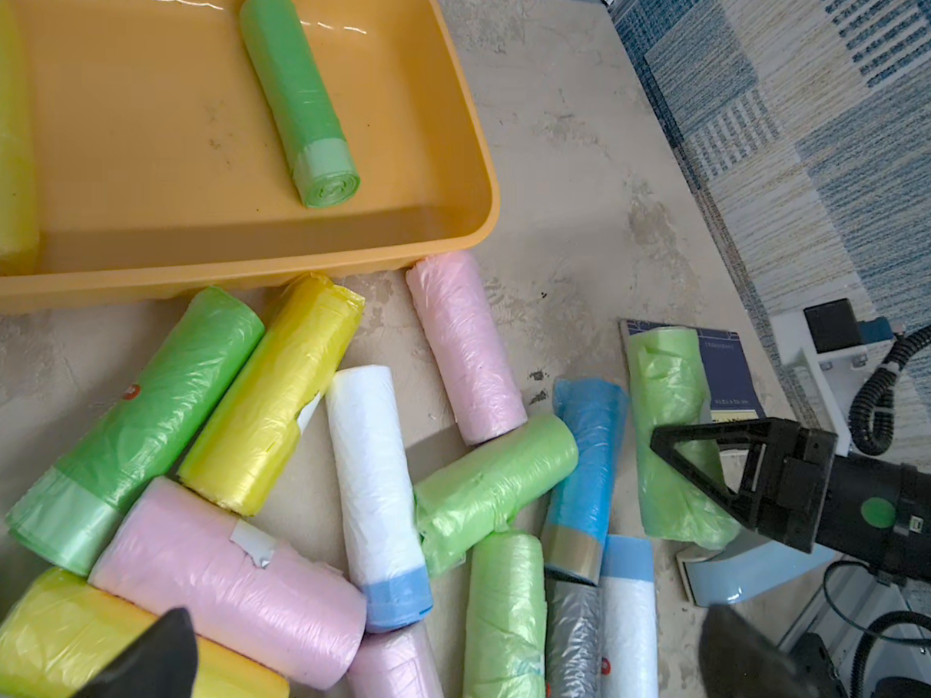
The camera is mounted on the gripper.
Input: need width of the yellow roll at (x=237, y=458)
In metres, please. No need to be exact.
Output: It's about 0.04 metres across.
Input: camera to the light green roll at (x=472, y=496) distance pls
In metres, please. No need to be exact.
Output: The depth is 0.32 metres.
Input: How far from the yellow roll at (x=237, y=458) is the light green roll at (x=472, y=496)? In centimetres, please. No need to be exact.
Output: Roughly 14 centimetres.
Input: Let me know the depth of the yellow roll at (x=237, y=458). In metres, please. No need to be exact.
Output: I'd estimate 0.27 metres.
